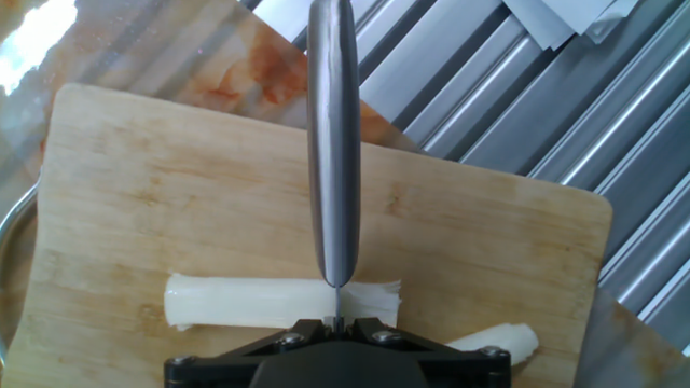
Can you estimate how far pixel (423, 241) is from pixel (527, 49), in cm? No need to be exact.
14
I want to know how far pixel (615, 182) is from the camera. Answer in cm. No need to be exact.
31
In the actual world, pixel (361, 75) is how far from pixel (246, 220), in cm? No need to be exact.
11
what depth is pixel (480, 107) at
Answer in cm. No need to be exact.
31
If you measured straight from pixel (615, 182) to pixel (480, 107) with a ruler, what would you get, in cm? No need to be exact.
10
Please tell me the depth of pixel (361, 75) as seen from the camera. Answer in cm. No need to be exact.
31
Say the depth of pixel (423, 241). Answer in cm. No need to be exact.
29
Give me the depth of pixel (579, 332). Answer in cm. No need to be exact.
29
